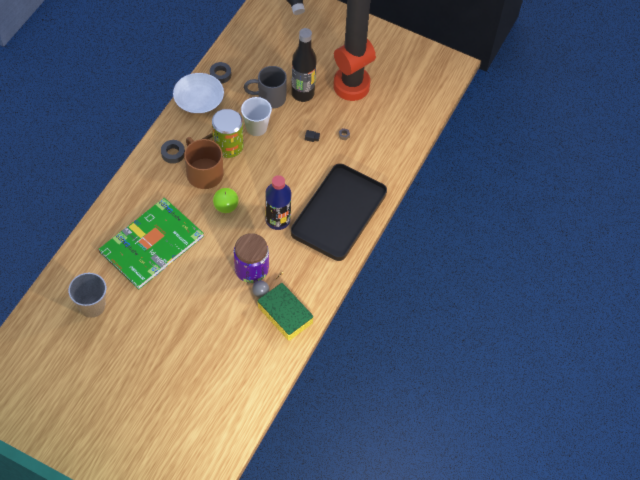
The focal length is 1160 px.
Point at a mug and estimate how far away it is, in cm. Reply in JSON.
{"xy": [270, 86], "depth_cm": 296.8}
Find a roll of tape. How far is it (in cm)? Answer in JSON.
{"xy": [172, 145], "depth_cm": 285.1}
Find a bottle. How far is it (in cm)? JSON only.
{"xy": [303, 68], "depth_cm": 283.6}
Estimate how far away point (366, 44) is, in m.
2.83
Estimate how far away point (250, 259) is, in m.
2.59
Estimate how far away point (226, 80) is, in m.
2.97
